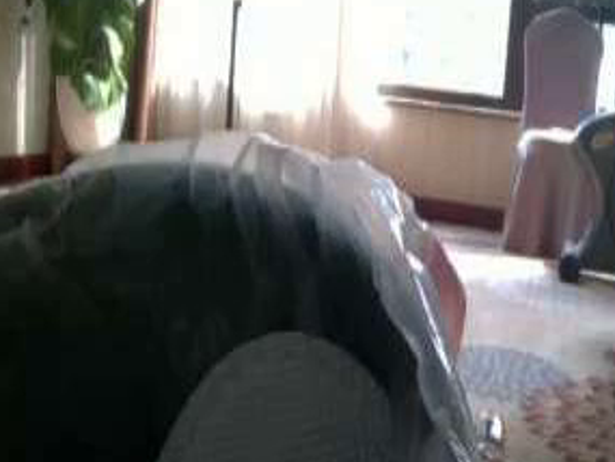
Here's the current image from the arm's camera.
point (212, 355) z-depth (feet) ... 0.7
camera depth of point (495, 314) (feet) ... 7.0
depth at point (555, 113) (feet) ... 11.2
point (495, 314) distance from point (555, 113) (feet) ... 5.2
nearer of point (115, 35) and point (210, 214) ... point (210, 214)
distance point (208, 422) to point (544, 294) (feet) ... 7.7
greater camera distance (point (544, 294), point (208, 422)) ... point (544, 294)
